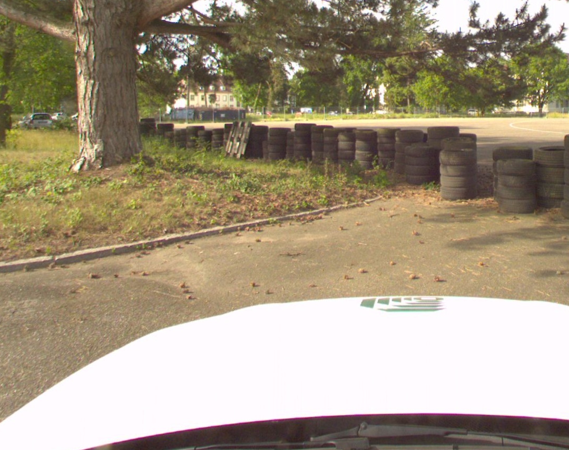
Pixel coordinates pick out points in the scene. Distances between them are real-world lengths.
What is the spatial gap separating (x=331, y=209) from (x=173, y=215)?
2169 millimetres

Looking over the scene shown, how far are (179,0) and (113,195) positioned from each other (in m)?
3.57

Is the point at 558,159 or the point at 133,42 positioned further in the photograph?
the point at 133,42

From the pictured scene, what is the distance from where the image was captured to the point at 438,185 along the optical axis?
9613 mm

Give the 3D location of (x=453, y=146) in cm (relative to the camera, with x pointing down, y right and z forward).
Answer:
(-129, 301, 872)

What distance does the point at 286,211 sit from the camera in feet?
24.8

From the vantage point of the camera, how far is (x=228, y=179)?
8.39 meters

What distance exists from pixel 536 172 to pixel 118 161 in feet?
22.6

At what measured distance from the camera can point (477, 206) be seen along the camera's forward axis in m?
7.51

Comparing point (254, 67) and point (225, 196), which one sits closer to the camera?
point (225, 196)

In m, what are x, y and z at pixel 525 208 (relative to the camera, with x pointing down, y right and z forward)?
(-0.16, 3.48, 7.04)

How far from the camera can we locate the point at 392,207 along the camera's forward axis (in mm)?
7854

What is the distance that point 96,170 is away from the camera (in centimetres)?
930

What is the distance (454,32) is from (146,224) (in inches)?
302

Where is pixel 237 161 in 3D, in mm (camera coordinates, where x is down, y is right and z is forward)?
(-1638, -1156, 13871)

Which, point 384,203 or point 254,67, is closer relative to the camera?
point 384,203

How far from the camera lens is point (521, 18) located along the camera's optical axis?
9908mm

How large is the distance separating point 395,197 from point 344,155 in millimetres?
4312

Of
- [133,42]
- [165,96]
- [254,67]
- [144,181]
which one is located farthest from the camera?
[165,96]

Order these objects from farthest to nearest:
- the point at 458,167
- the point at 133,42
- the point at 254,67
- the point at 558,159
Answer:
the point at 254,67
the point at 133,42
the point at 458,167
the point at 558,159

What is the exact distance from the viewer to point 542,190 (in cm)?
706

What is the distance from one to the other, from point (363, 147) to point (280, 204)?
5.25 meters

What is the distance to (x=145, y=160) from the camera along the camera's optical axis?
391 inches
